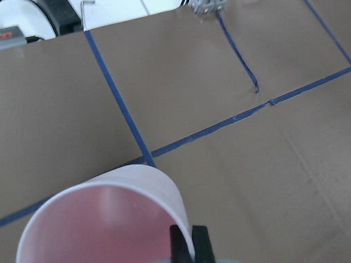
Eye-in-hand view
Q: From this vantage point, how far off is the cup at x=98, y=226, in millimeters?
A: approx. 204 mm
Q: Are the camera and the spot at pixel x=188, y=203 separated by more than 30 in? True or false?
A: false
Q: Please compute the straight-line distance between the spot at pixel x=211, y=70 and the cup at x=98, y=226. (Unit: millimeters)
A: approx. 412 mm
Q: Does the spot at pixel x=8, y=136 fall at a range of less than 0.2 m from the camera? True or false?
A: false
